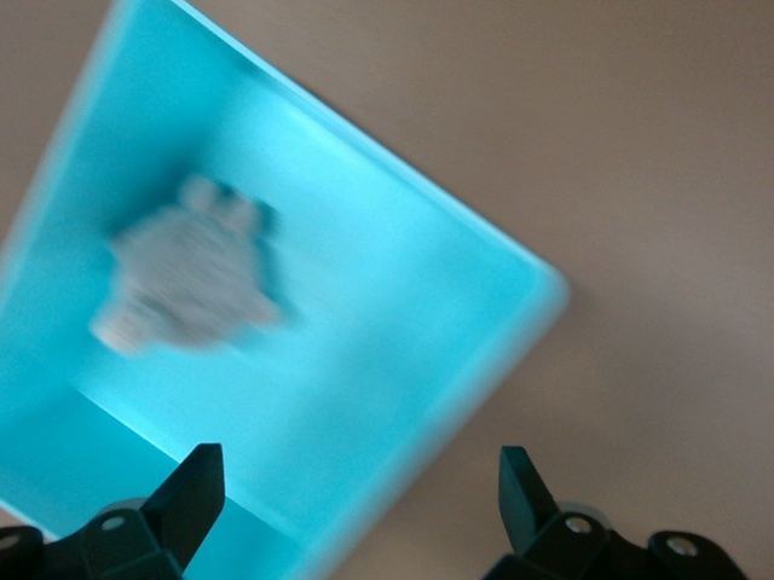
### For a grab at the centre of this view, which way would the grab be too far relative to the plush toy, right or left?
Right

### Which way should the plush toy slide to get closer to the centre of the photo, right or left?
Right

